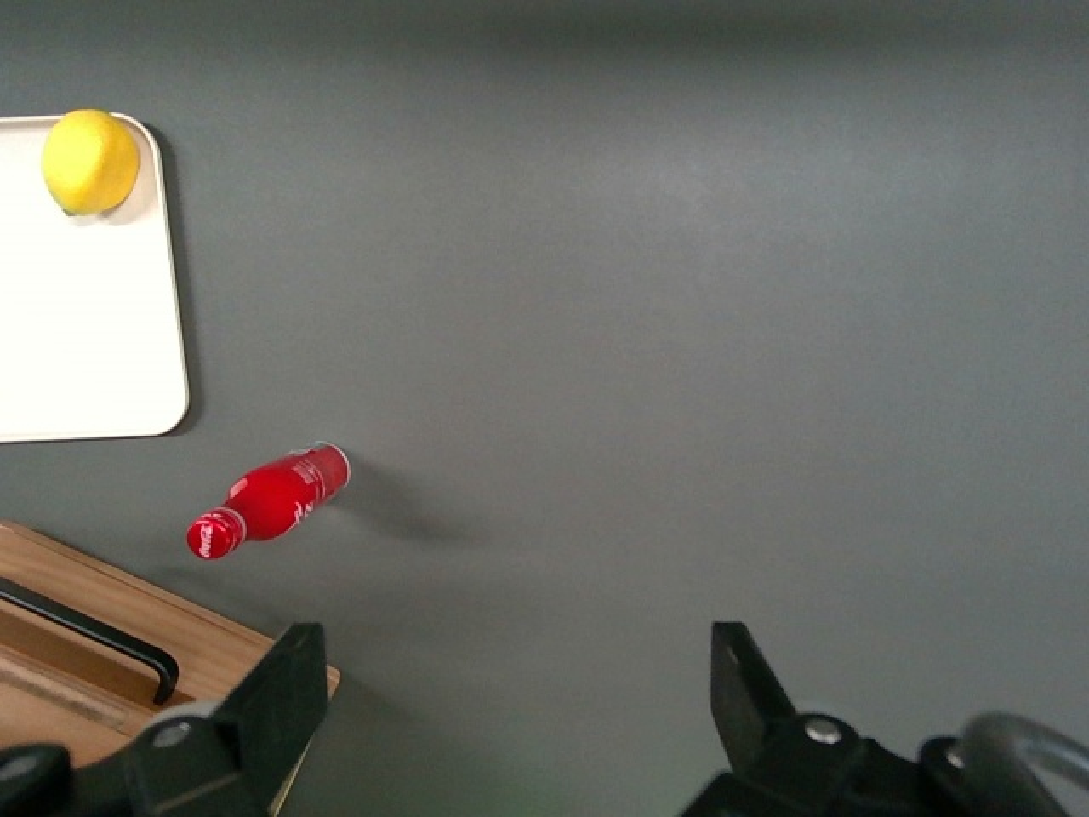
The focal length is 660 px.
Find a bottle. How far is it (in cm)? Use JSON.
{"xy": [278, 494], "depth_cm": 45.9}
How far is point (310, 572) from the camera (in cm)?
58.6
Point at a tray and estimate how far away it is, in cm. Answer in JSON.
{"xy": [92, 358], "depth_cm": 56.5}
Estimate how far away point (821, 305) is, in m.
0.563
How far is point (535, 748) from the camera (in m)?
0.604
